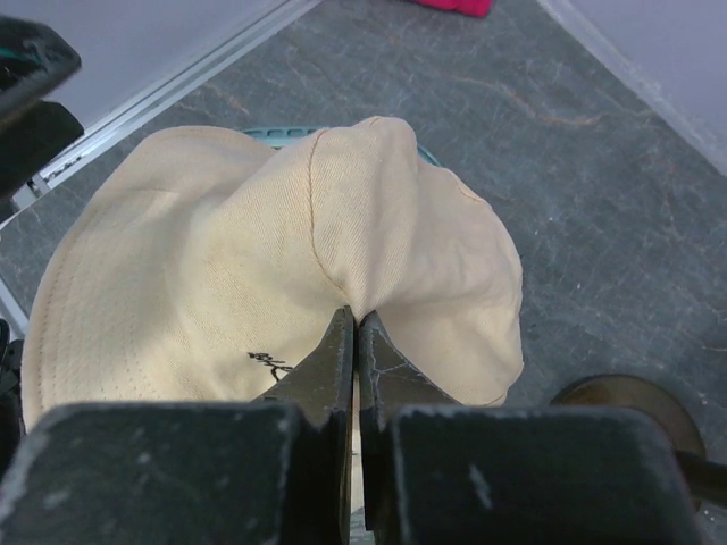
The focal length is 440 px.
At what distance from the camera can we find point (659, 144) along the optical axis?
0.512 metres

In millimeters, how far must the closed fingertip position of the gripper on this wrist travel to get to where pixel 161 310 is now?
85

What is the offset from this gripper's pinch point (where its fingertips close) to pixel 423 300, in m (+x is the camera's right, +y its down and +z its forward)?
(0.022, -0.008, 0.002)

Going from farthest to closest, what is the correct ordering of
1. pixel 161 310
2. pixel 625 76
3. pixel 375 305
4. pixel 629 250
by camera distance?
pixel 625 76, pixel 629 250, pixel 161 310, pixel 375 305

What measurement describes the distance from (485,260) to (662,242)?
432 millimetres

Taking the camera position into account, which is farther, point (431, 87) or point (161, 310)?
point (431, 87)

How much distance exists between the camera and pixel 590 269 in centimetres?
48.0

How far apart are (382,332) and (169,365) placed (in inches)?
3.92

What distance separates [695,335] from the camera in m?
0.464

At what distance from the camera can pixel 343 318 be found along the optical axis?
0.132 m

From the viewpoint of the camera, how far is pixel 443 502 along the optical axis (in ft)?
0.099

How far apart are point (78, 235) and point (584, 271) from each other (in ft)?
1.517

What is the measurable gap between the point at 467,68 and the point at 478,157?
0.388 ft

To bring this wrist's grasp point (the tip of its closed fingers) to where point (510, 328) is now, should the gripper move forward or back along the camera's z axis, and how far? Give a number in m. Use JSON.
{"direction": "forward", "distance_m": 0.020}

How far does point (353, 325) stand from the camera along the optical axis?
0.128 metres

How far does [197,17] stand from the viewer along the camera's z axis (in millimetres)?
536

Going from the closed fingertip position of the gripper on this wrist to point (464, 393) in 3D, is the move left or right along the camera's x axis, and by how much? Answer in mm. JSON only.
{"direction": "right", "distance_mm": 39}

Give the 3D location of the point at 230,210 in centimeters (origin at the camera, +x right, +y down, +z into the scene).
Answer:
(-4.6, -2.2, 15.2)

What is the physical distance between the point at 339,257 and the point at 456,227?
2.01 inches

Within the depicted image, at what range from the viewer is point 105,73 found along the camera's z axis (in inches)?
20.27

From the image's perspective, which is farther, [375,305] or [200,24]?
[200,24]

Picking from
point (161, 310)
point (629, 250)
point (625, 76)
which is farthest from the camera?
point (625, 76)

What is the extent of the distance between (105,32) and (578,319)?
0.600 meters

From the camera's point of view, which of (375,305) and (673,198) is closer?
(375,305)

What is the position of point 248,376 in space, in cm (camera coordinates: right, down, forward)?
(-4.3, 3.8, 16.6)

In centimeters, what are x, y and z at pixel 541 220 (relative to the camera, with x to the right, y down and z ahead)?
(19.8, -5.9, 49.2)

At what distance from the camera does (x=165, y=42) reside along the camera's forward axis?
0.534m
